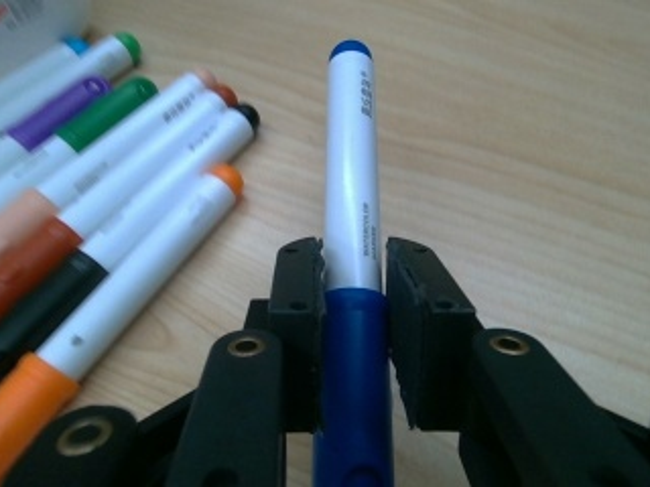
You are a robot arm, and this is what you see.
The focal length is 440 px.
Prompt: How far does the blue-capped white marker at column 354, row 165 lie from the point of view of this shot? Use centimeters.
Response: 12.6 cm.

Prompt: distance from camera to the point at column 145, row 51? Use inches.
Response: 8.8 in.

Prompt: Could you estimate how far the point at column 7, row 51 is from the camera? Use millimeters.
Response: 186 mm.

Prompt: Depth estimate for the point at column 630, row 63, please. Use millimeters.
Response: 222 mm.

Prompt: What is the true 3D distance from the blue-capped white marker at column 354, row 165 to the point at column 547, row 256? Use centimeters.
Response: 8.7 cm.

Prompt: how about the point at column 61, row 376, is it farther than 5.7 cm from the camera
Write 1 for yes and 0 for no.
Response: 1

